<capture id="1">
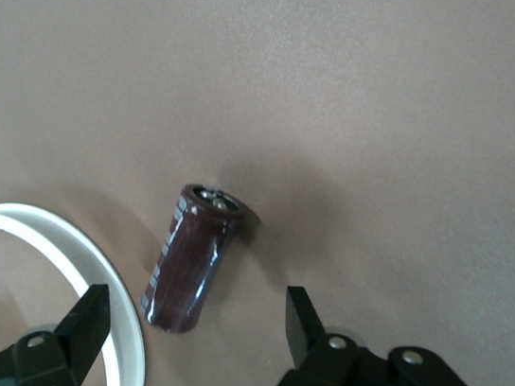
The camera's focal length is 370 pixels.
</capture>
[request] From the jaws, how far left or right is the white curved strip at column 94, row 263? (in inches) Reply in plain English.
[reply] 2.2 inches to the left to line up with the white curved strip at column 94, row 263.
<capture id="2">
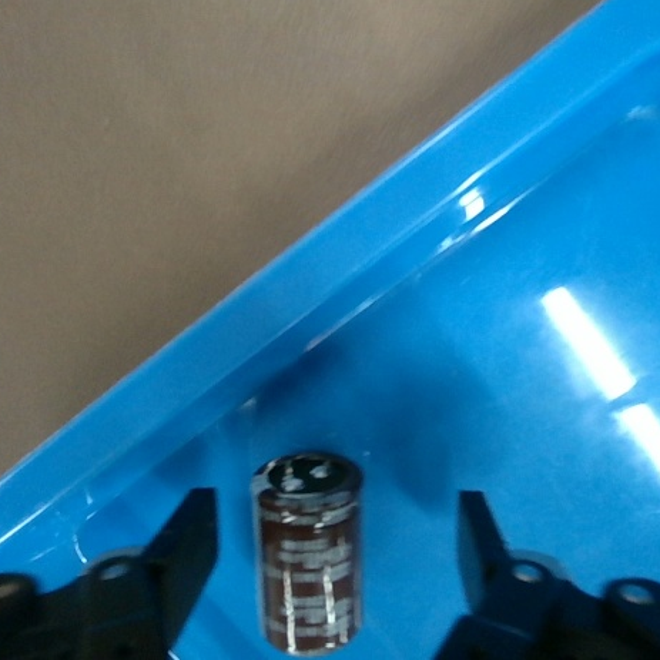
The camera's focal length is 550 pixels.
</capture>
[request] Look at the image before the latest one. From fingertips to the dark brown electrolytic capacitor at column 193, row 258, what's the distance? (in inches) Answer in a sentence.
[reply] The dark brown electrolytic capacitor at column 193, row 258 is 1.1 inches away.
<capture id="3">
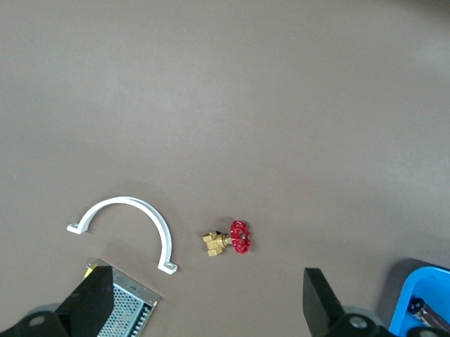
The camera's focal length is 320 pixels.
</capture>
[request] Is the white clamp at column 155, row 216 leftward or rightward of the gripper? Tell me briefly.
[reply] Left, as far as I can tell.
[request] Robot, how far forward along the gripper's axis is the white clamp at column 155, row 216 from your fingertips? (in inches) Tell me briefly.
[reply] 14.2 inches or so.
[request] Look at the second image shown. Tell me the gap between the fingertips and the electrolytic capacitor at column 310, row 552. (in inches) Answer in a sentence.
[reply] The fingertips are 1.4 inches from the electrolytic capacitor at column 310, row 552.
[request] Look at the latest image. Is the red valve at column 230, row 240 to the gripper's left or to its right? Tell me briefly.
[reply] The red valve at column 230, row 240? right.
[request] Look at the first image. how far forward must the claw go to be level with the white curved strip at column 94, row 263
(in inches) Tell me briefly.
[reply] 1.1 inches more.
